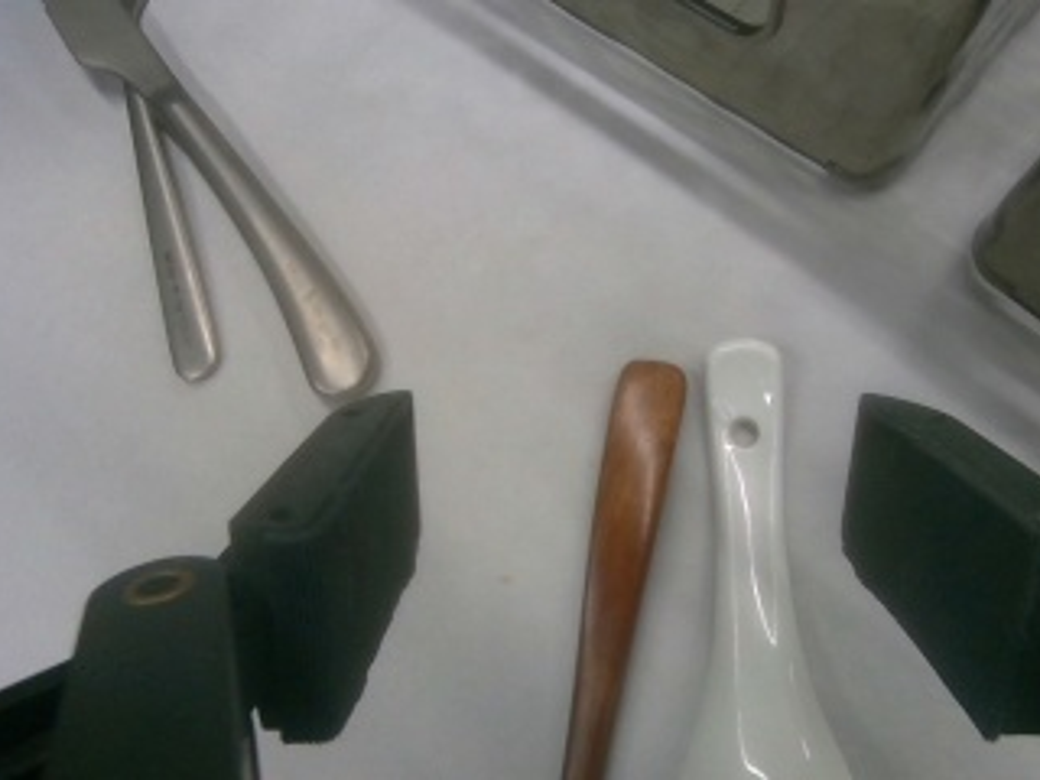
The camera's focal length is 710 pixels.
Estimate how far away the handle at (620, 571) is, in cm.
15.6
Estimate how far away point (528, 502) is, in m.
0.167
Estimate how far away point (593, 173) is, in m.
0.184
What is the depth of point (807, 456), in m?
0.158
